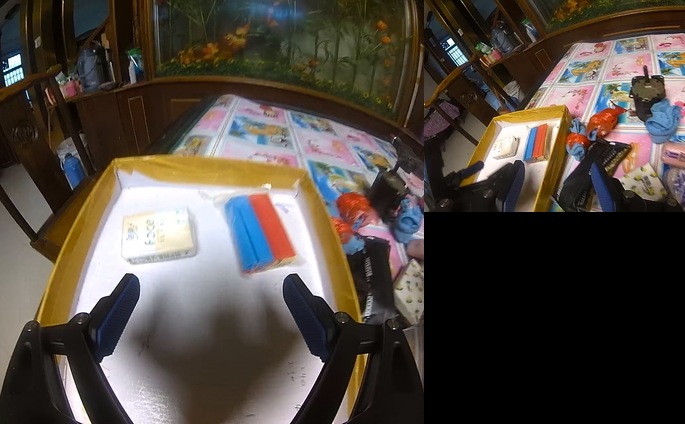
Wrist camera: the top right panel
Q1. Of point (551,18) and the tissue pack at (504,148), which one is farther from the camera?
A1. Point (551,18).

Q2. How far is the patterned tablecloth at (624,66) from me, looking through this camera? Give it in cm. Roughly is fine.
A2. ~40 cm.

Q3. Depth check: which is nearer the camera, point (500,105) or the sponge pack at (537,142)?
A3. The sponge pack at (537,142).

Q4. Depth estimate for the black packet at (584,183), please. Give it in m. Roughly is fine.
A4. ~0.18 m.

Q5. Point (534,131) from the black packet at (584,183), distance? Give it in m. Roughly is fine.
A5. ~0.18 m.

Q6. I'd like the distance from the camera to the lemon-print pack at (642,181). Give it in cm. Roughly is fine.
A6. ~15 cm.

